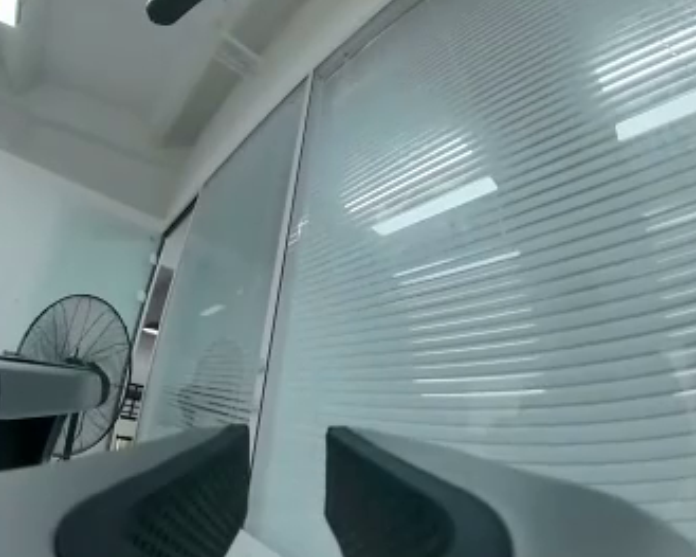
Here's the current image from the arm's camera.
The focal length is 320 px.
Compared with the spot at (407, 289), is the spot at (20, 140) farther from the camera?
Yes
Kindly provide the distance between the spot at (20, 140) and the spot at (407, 289). (Unit: cm) No need to be exact.
324 centimetres
How far into the scene is the spot at (26, 81), counting from the camera? (Unit: cm) No need to be exact.
172 centimetres
How far does the camera sit from the spot at (474, 426)? (Unit: cm) No need to be exact.
41 centimetres
what is distance of the spot at (479, 113) to the camera
(Unit: cm) No need to be exact.
58 centimetres
Camera distance of the spot at (309, 407)? (Unit: cm) No need to be exact.
63 centimetres
Checking: how far is the spot at (479, 113) from the spot at (26, 81)? (Unit: cm) No need to be exact.
364 centimetres
